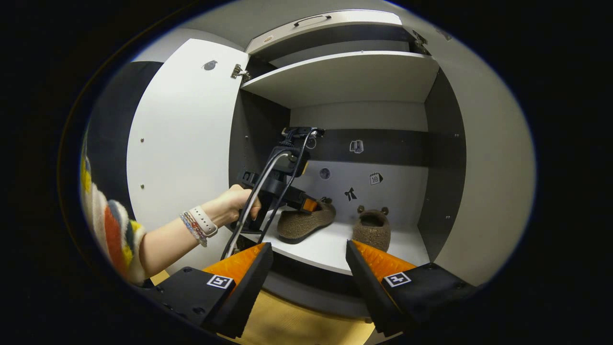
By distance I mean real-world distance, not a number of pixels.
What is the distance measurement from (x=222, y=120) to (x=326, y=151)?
0.343m

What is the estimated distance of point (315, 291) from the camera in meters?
0.311

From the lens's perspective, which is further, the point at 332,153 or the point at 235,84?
the point at 332,153

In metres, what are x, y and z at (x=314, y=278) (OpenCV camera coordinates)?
(0.023, 0.360, 0.372)

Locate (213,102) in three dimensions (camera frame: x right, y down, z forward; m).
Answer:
(-0.233, -0.209, 0.281)

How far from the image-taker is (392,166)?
1.326ft

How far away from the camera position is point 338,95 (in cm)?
40.7

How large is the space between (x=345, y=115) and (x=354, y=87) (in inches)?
5.07

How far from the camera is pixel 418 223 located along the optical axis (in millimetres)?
353

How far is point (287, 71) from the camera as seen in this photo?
278mm

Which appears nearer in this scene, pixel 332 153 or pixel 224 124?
pixel 224 124

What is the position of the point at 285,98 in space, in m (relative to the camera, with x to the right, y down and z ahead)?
(-0.077, -0.304, 0.459)

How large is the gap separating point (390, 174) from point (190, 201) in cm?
53.9

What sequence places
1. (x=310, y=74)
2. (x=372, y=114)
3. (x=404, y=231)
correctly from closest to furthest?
(x=310, y=74) < (x=404, y=231) < (x=372, y=114)

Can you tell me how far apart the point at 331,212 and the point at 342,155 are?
208 mm

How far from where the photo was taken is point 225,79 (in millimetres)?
285

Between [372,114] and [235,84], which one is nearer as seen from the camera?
[235,84]

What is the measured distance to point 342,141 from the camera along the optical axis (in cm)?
47.6

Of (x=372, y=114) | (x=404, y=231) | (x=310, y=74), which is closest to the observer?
(x=310, y=74)

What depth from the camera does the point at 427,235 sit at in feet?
0.812

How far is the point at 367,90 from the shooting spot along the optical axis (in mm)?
350

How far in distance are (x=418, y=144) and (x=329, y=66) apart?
1.135ft

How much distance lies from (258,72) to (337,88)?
0.912 ft
